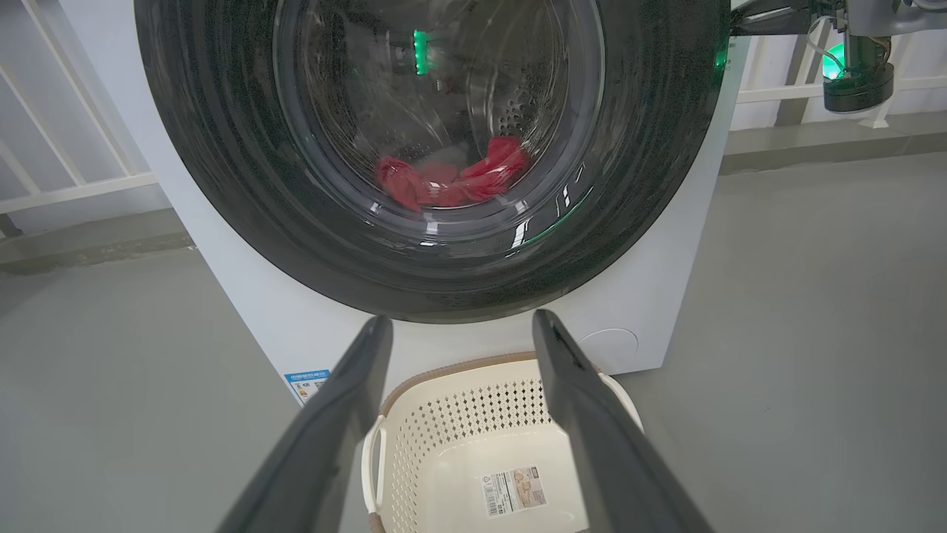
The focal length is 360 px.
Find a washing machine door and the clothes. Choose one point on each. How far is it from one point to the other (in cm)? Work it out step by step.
Washing machine door: at (244, 223), depth ≈ 31.0 cm
Clothes: at (451, 181), depth ≈ 43.6 cm
Difference in the image plane ≈ 18.4 cm
Depth difference = 43.6 - 31.0 = 12.6 cm
Total distance = √(difference in the image plane² + depth difference²) = √(18.4² + 12.6²) = 22.3 cm
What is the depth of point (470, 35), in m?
0.33
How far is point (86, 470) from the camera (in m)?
0.54
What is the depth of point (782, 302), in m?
0.65
